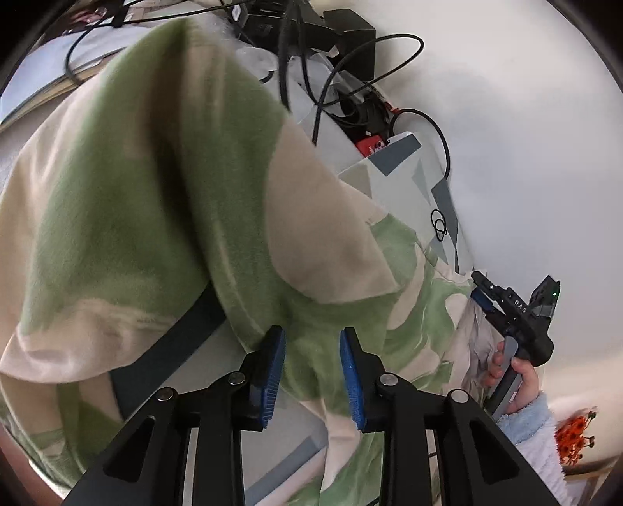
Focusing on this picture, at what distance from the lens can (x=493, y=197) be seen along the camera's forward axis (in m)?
0.31

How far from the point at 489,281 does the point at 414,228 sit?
6.09 inches

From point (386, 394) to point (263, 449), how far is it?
0.323 feet

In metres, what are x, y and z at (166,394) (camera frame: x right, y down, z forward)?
(-0.049, 0.042, 0.063)

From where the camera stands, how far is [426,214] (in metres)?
0.28

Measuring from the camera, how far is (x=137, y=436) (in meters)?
0.04

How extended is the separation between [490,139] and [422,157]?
5.21 inches

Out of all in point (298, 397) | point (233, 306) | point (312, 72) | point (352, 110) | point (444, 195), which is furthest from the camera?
point (444, 195)

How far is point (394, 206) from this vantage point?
0.23 m

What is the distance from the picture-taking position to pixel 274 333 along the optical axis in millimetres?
108

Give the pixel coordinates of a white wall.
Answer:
(526,136)

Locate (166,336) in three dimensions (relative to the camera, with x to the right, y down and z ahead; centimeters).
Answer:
(-6.9, 3.1, 9.6)

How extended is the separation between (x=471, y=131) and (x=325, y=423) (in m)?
0.43

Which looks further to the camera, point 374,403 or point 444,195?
point 444,195

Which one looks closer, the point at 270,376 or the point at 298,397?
the point at 270,376

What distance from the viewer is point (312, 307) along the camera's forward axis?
0.14 meters

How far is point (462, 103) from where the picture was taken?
248mm

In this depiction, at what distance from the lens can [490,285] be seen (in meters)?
0.27
